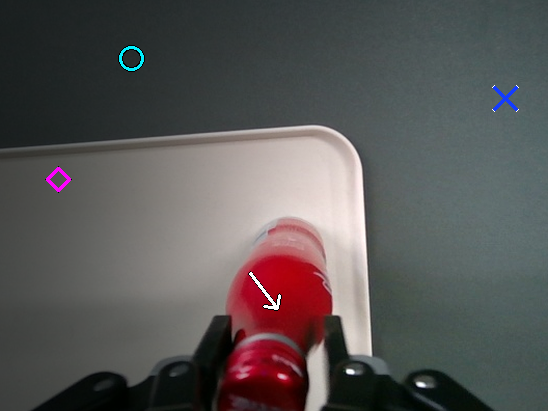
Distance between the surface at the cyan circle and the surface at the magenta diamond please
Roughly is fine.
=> About 104 millimetres.
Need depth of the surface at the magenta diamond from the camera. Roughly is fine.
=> About 305 millimetres.
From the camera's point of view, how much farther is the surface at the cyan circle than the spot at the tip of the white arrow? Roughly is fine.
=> About 141 millimetres.
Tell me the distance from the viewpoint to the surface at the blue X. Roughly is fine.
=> About 277 millimetres.
